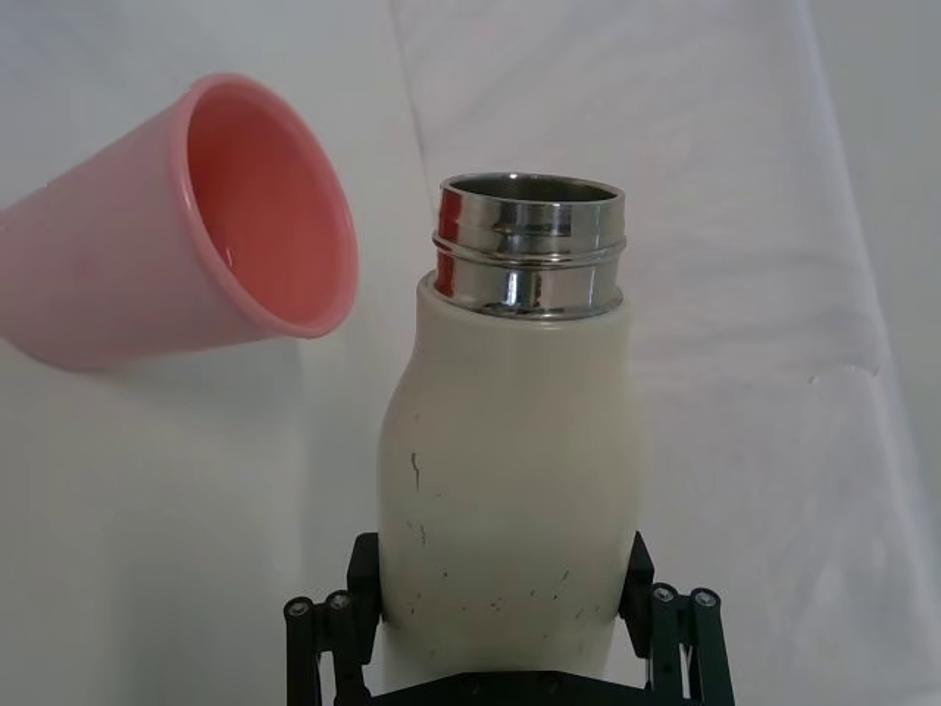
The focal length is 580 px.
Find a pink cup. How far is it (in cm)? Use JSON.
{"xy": [200, 234], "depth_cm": 11.9}
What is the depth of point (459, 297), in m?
0.115
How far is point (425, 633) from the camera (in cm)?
14.0
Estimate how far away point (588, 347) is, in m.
0.114
